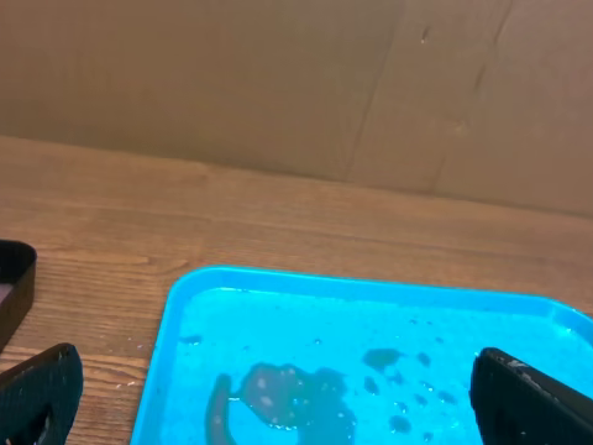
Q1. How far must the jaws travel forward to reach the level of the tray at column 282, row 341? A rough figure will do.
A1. 7 inches

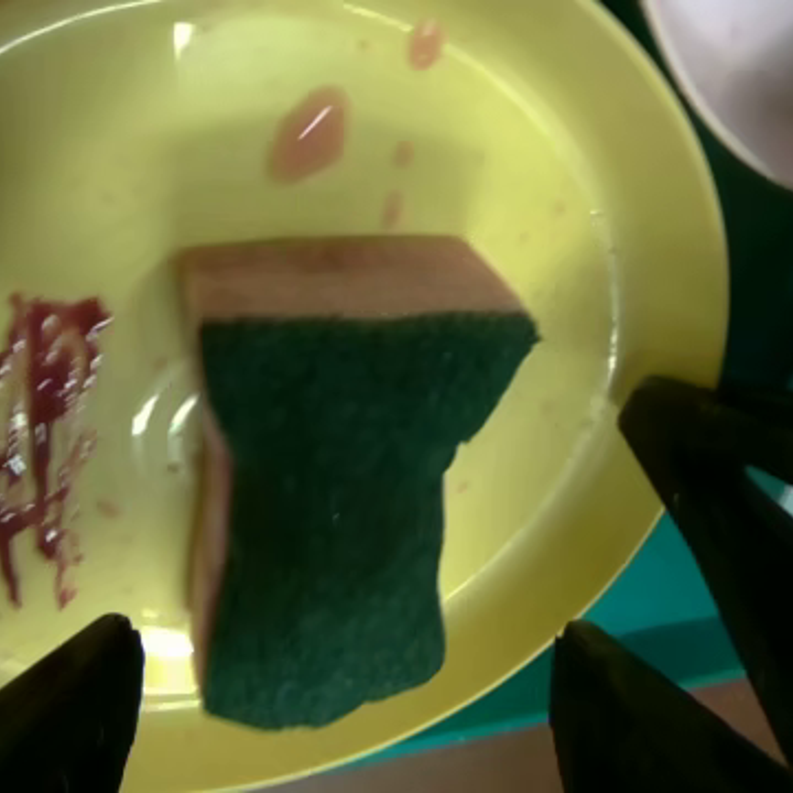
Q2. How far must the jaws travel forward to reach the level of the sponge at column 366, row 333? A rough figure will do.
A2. 1 inch

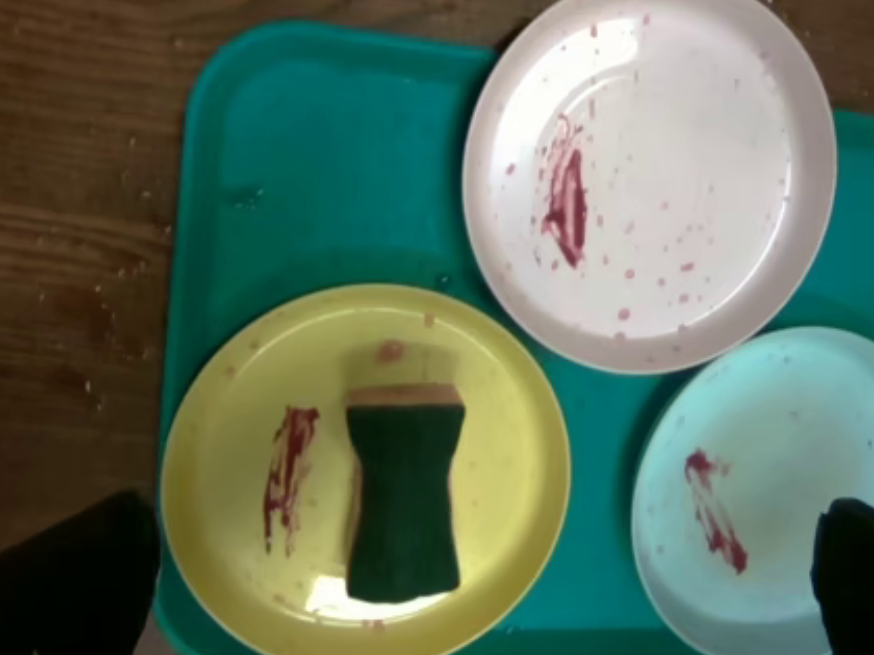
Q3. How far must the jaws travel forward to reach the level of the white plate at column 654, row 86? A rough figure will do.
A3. 10 inches

